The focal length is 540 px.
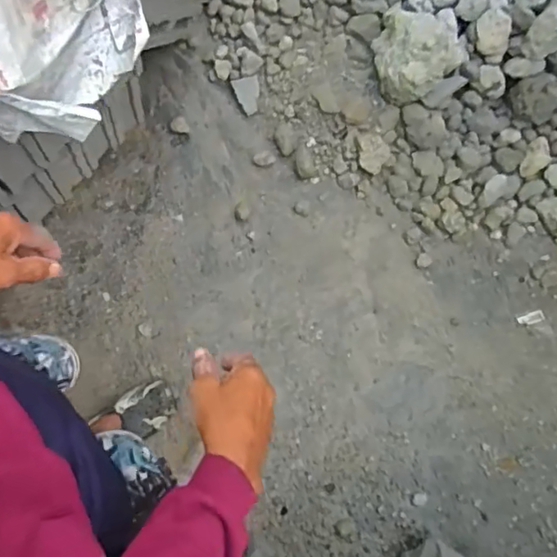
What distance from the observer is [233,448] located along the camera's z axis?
42.8 centimetres

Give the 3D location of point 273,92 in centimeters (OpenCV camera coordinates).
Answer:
(-1.8, -52.2, 151.9)

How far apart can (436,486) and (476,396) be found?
246 millimetres

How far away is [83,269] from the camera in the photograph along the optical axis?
135.7cm

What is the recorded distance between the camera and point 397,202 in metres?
1.484

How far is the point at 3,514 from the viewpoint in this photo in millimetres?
311

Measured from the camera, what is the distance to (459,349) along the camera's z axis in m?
1.405

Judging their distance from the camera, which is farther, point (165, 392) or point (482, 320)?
point (482, 320)

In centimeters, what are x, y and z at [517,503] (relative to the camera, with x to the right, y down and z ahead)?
(57.9, 55.0, 133.5)

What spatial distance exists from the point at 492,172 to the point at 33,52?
4.017 ft

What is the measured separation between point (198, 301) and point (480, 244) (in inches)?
30.27

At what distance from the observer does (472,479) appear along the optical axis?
1.335m

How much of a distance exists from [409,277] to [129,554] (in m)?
1.176

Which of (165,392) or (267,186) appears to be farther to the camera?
(267,186)

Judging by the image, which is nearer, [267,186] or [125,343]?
[125,343]

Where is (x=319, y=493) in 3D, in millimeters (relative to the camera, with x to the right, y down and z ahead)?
(98, 523, 1295)

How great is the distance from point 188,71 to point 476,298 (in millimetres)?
1019

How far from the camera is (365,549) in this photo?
1.269 m

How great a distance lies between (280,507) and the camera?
50.35 inches

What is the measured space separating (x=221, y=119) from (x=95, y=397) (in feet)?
2.690

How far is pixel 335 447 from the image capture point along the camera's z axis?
1320 mm
